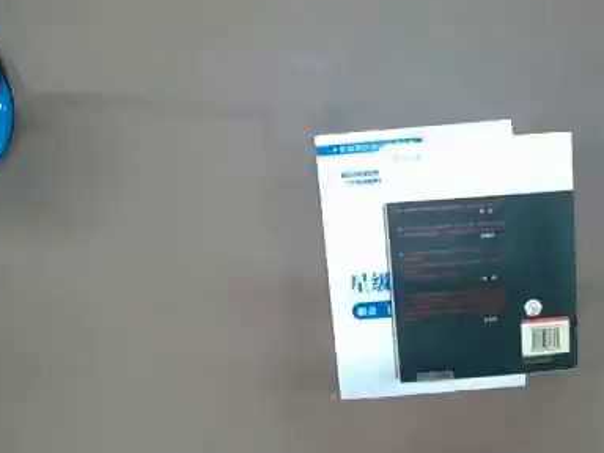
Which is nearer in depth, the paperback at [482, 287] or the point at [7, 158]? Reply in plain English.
Between the paperback at [482, 287] and the point at [7, 158], the one more in the foreground is the paperback at [482, 287].
